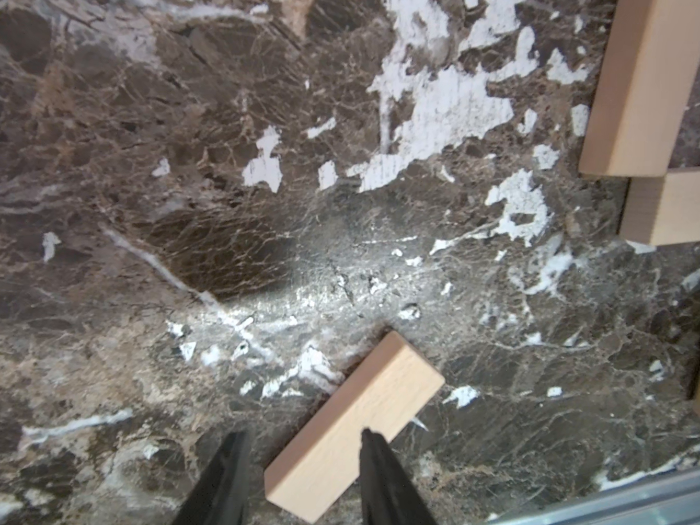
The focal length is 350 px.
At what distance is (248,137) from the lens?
0.121 metres

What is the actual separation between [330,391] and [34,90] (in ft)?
0.503

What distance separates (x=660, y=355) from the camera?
219mm

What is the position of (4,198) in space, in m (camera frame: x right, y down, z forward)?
(-0.115, -0.020, 0.103)

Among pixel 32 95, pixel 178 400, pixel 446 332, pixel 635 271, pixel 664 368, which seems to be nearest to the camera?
pixel 32 95

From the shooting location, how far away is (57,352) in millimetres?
122

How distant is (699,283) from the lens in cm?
21.0

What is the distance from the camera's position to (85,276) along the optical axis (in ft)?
0.385

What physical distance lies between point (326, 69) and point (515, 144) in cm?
8.3

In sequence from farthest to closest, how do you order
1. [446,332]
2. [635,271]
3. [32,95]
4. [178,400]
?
[635,271], [446,332], [178,400], [32,95]

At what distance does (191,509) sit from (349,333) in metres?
0.097

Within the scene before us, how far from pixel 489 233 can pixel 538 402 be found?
9.9cm

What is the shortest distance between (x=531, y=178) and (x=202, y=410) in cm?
16.9

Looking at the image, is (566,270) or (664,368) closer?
(566,270)

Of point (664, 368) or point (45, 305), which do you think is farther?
point (664, 368)

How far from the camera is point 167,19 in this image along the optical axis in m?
0.103

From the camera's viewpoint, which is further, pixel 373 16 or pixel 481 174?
pixel 481 174

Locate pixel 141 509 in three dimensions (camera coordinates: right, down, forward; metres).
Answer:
(-0.096, 0.106, 0.153)

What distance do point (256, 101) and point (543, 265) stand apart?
0.145 metres

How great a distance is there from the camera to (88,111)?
10.4 centimetres

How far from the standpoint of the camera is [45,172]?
0.342 ft

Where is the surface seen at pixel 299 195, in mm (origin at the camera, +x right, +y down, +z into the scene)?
(-20, -24, 133)

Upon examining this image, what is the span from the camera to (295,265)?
0.140m
